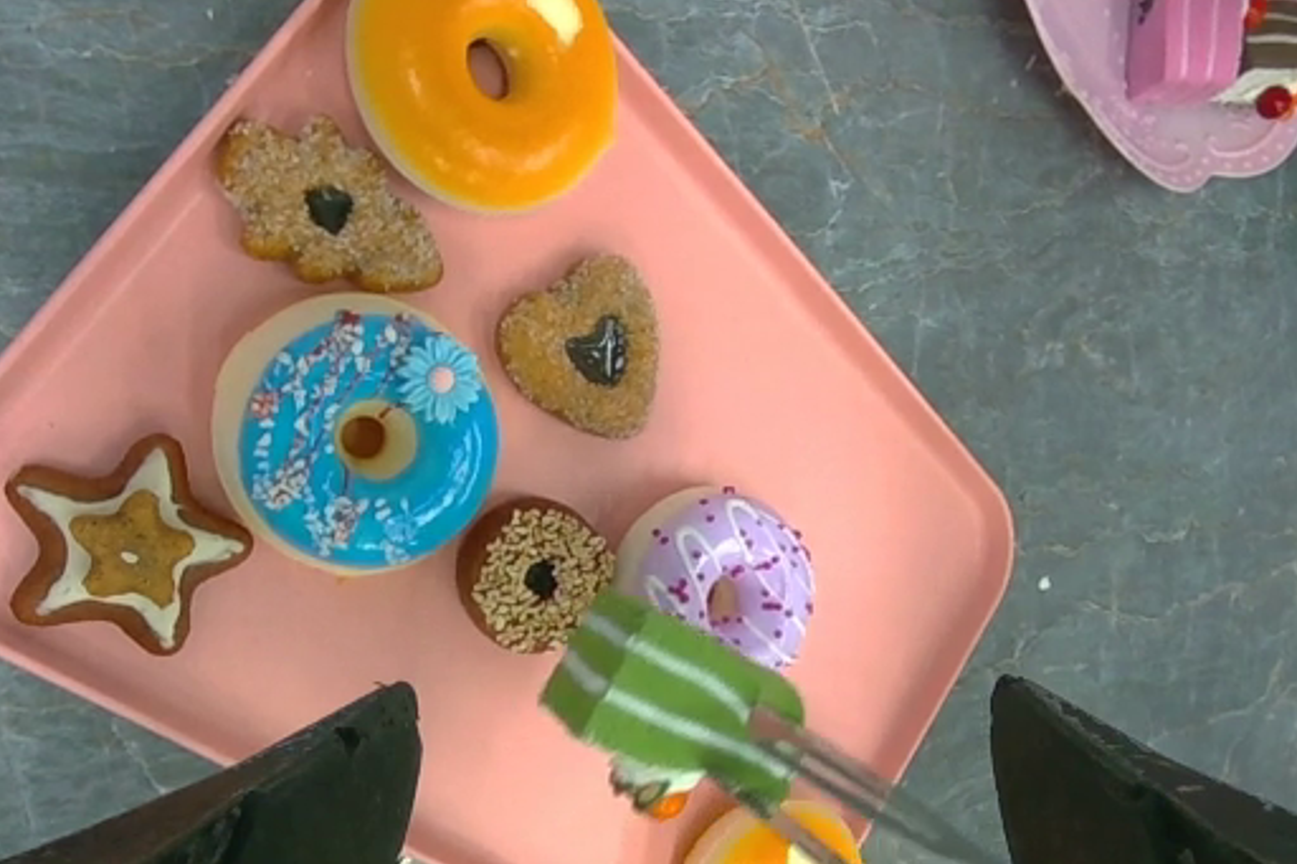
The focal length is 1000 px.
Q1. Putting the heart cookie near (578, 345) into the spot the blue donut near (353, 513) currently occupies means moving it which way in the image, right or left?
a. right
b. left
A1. b

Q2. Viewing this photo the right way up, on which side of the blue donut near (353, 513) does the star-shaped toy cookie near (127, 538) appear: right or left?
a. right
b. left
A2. b

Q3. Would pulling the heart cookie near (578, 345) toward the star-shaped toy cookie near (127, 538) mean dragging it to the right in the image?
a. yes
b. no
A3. b

